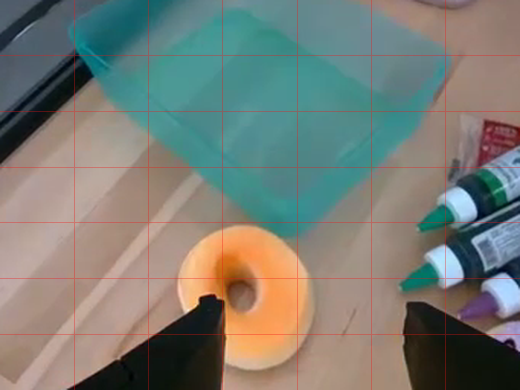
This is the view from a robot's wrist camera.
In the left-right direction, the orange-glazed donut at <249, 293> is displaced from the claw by 23 millimeters left.
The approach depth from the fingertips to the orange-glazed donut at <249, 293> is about 204 millimeters.
